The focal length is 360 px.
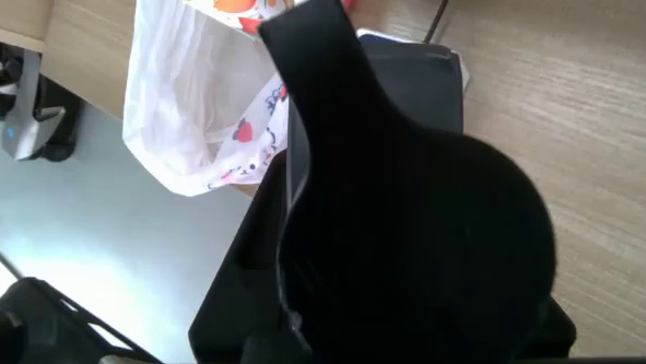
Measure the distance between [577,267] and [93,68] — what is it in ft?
2.290

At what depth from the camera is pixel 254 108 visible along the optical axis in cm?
41.7

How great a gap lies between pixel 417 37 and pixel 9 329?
0.584m

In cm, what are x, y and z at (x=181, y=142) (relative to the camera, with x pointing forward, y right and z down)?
(40.3, -16.0, -4.5)

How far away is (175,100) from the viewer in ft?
1.300

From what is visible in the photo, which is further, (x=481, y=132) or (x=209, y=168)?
(x=209, y=168)

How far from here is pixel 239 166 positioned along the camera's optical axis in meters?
0.397

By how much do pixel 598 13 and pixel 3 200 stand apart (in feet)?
8.995

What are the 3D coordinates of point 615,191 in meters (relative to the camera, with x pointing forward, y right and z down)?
(0.279, 0.232, 0.008)

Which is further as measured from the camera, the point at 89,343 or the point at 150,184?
the point at 150,184

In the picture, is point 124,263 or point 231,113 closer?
point 231,113

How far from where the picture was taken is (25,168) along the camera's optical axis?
1961 mm

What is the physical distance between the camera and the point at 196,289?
1.438 metres

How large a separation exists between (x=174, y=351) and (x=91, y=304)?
1.808ft

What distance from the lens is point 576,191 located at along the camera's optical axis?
290mm

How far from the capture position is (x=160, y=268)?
4.991 feet

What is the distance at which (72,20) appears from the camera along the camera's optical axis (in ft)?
1.979

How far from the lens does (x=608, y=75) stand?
279 mm

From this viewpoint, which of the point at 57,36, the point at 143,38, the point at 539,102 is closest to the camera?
the point at 539,102

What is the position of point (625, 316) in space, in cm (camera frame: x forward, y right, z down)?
(27.8, 23.8, 10.6)

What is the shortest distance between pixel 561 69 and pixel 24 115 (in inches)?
74.36

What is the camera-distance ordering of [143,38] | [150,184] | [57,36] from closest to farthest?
1. [143,38]
2. [57,36]
3. [150,184]

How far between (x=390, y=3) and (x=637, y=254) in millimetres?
305
